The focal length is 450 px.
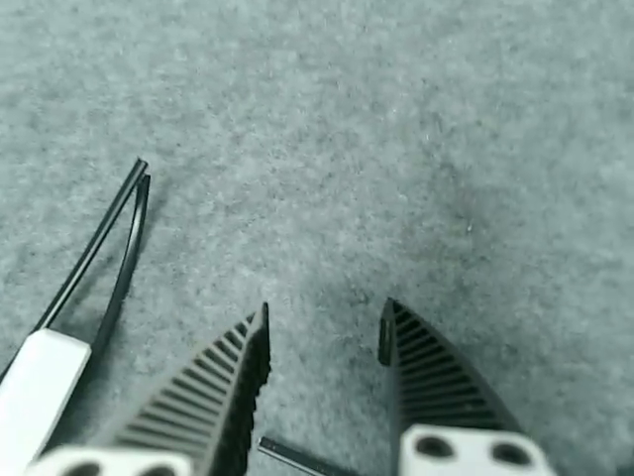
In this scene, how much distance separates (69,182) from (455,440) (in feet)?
0.60

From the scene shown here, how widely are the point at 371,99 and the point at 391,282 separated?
0.261ft

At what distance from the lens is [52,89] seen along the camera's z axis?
0.21 meters

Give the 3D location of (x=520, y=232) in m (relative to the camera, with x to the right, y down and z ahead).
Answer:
(0.082, -0.001, 0.174)

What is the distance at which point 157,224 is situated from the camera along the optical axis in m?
0.18

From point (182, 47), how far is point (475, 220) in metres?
0.15

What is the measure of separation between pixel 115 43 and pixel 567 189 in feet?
0.68

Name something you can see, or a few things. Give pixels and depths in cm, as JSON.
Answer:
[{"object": "white housing", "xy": [35, 386], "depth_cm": 14.2}]

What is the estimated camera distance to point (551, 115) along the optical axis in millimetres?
184

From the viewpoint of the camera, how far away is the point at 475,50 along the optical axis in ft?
0.64

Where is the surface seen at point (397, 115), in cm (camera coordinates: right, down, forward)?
(3.8, -5.1, 19.1)

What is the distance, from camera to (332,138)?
0.19m

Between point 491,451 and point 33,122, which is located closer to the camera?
point 491,451

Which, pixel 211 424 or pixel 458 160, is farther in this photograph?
pixel 458 160

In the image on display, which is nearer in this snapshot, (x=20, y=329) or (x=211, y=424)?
(x=211, y=424)

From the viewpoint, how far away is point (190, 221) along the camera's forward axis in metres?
0.18

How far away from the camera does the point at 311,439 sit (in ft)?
0.52

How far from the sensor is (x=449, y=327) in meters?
0.17
